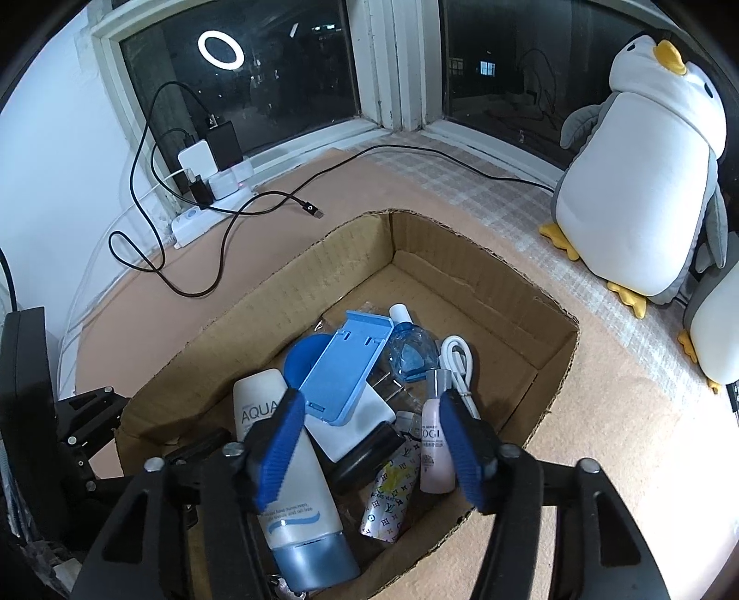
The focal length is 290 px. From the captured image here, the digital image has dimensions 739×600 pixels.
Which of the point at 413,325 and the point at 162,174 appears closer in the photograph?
the point at 413,325

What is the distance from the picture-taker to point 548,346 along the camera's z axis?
0.525 ft

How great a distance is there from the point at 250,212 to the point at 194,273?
0.369 ft

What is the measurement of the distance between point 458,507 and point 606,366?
0.178 metres

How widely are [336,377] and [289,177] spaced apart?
1.116 ft

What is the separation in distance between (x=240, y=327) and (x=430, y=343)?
0.125 meters

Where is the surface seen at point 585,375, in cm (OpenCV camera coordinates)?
(17.1, 4.3, 17.7)

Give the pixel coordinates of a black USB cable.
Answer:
(222, 240)

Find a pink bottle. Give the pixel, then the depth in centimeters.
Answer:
(437, 453), 13.9 centimeters

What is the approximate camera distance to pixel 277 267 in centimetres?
27.2

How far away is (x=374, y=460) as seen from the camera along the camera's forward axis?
0.148m

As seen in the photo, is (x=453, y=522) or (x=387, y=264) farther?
(x=387, y=264)

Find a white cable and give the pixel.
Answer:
(457, 360)

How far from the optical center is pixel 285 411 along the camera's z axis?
0.095 meters

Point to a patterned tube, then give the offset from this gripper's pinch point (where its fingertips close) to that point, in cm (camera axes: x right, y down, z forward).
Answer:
(393, 499), offset (1.2, 6.4, 1.0)

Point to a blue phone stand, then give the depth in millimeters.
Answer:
(347, 369), 172 millimeters

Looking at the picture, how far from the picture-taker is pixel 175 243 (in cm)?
32.6

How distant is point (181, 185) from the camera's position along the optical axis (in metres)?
0.330

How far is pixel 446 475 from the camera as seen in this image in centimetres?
13.5

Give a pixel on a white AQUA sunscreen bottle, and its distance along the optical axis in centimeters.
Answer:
[305, 489], 13.1 centimeters

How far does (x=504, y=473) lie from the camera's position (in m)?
0.067

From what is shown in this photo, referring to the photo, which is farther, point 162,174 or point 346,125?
point 346,125

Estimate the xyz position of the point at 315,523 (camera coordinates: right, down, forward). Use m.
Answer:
(-0.028, 0.104, 0.118)
